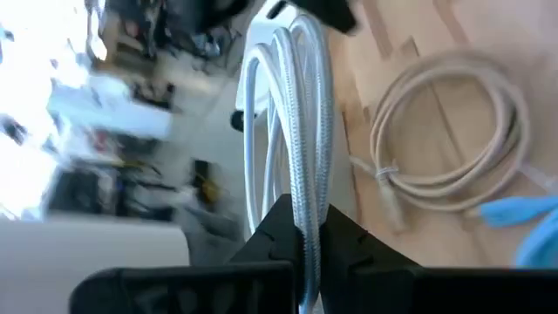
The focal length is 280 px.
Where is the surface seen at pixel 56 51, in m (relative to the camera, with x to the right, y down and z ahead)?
(-2.527, -1.207, 3.131)

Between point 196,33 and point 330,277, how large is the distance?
0.606 feet

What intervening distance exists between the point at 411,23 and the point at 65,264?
0.41 metres

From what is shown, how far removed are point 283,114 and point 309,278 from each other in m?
0.05

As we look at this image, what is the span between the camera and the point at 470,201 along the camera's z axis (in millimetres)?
230

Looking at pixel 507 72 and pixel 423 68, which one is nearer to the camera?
pixel 507 72

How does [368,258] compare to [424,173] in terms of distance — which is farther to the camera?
[424,173]

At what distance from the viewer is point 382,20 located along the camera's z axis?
14.16 inches

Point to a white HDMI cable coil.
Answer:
(292,105)

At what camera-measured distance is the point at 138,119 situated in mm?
3707

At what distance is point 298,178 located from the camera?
78 mm

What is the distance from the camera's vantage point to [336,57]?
0.43m

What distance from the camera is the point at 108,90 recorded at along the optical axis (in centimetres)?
349.8

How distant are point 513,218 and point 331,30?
36.8 centimetres

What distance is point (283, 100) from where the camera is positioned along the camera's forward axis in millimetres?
83

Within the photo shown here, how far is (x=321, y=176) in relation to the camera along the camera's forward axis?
0.08 metres

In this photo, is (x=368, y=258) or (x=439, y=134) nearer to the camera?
(x=368, y=258)

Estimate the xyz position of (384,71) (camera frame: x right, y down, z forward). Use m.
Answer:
(0.125, -0.105, 0.339)
